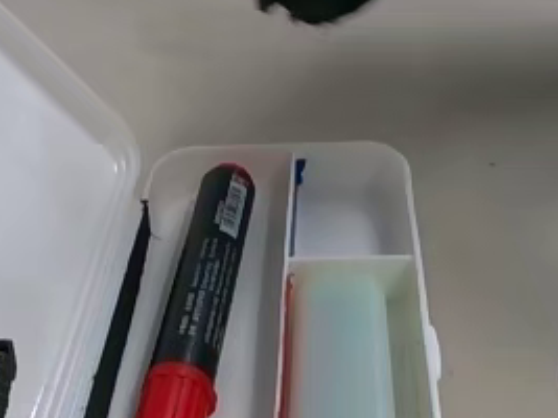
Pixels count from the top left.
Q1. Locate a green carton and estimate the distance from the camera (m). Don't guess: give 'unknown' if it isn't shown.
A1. unknown

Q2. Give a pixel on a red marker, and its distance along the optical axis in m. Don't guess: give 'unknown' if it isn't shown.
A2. (189, 322), 0.225 m

